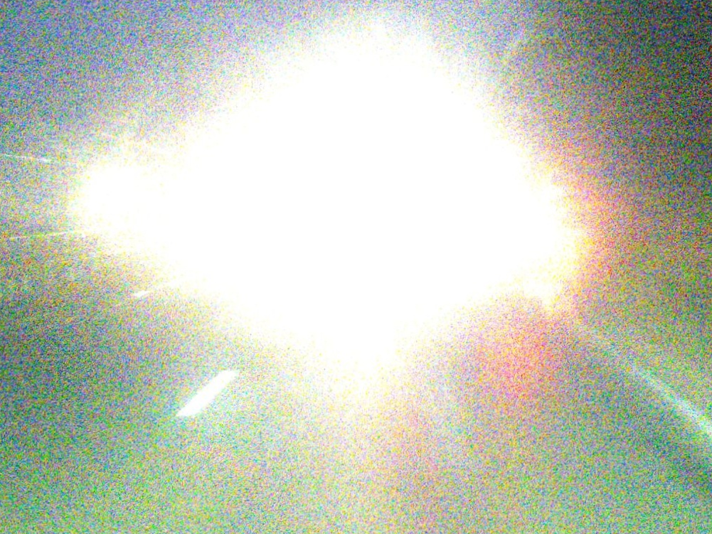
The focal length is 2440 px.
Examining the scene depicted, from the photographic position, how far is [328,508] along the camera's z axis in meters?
11.5

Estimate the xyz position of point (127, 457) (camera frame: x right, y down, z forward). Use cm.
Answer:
(-126, 105, 1353)

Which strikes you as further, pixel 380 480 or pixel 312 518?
pixel 380 480

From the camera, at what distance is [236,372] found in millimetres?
19315

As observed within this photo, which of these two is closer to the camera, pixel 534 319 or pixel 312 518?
pixel 312 518

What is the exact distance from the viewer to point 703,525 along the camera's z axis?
11020 mm

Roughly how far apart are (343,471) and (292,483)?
50 centimetres

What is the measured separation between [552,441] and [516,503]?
305 cm

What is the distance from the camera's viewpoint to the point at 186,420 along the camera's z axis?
15600mm

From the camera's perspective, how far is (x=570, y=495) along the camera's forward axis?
40.1 ft

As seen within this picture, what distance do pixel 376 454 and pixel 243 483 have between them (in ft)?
4.44

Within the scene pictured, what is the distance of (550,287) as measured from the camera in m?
29.8

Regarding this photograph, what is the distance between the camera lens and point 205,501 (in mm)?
11700

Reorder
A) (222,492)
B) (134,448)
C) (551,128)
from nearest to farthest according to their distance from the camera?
1. (222,492)
2. (134,448)
3. (551,128)

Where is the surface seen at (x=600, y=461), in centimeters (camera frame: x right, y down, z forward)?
(139, 110, 1386)

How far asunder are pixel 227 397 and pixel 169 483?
532cm

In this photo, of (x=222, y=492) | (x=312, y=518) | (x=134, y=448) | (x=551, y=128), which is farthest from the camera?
(x=551, y=128)

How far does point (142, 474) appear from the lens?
13.0 metres

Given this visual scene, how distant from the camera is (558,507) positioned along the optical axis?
11439 millimetres

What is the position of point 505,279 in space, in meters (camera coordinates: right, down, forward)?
(1.83, 0.16, 29.72)

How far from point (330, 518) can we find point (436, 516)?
1.62 feet

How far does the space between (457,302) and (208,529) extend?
734 inches

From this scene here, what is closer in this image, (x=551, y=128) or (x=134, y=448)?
(x=134, y=448)
